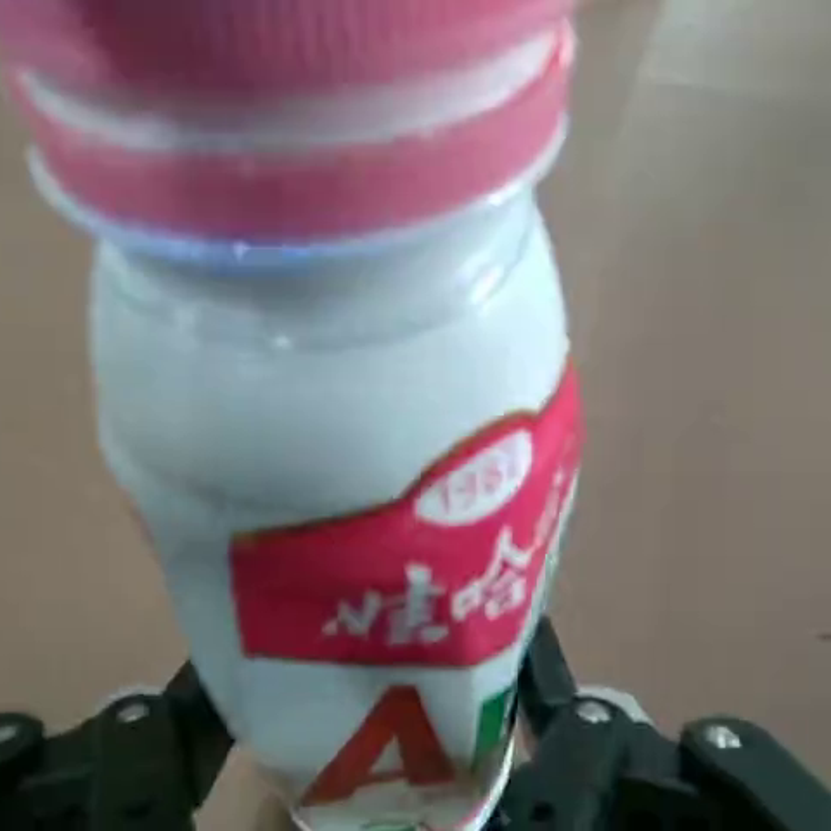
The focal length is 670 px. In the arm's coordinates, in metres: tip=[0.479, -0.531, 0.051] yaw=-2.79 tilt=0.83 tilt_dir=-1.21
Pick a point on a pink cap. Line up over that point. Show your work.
Pink cap: pixel (281, 87)
Spot straight below the gripper: (400, 712)
Error right in the picture: about 0.003 m
Error up in the picture: about -0.016 m, after correcting for the viewing angle (in raw pixels, the point is above the landing spot)
Picture right, in the arm's axes = (cos(yaw), sin(yaw)) = (cos(-2.79), sin(-2.79)) = (-0.939, -0.344)
Picture up, in the arm's axes = (-sin(yaw), cos(yaw)) = (0.344, -0.939)
Move = error right * picture right + error up * picture up = 0.003 * (-0.939, -0.344) + (-0.016) * (0.344, -0.939) = (-0.008, 0.014) m
New position = tip + move = (0.479, -0.531) + (-0.008, 0.014) = (0.471, -0.517) m
Length of the move = sqrt((-0.008)^2 + 0.014^2) = 0.016 m
Lined up already (within 0.02 m)? 0.016 < 0.02, so yes
